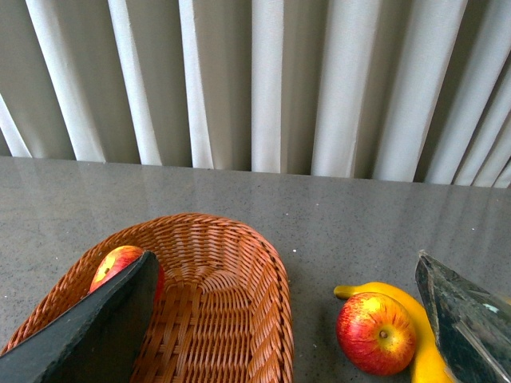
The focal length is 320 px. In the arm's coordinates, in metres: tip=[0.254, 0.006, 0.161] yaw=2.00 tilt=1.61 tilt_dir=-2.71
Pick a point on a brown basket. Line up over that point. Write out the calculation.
Brown basket: pixel (220, 325)
Where the gripper would land: below the image
Gap right in the image ≈ -0.039 m
Gap up in the image ≈ 0.159 m
Image right, in the arm's axes = (cos(yaw), sin(yaw)) = (cos(2.00), sin(2.00)) = (-0.416, 0.909)
Image up, in the arm's axes = (-sin(yaw), cos(yaw)) = (-0.909, -0.416)
Move = gap right · image right + gap up · image up = -0.039 · (-0.416, 0.909) + 0.159 · (-0.909, -0.416) = (-0.128, -0.102) m
New position = tip + move = (0.254, 0.006) + (-0.128, -0.102) = (0.126, -0.096) m
Distance to move = √((-0.128)² + (-0.102)²) = 0.164 m
Already lined up (within 0.02 m)? 0.164 ≥ 0.02, so no
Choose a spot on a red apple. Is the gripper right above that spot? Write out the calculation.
Red apple: pixel (377, 338)
Where the gripper would land: below the image
Gap right in the image ≈ 0.110 m
Gap up in the image ≈ 0.116 m
Image right, in the arm's axes = (cos(yaw), sin(yaw)) = (cos(2.00), sin(2.00)) = (-0.416, 0.909)
Image up, in the arm's axes = (-sin(yaw), cos(yaw)) = (-0.909, -0.416)
Move = gap right · image right + gap up · image up = 0.110 · (-0.416, 0.909) + 0.116 · (-0.909, -0.416) = (-0.151, 0.052) m
New position = tip + move = (0.254, 0.006) + (-0.151, 0.052) = (0.103, 0.058) m
Distance to move = √((-0.151)² + 0.052²) = 0.160 m
Lined up (within 0.02 m)? 0.160 ≥ 0.02, so no
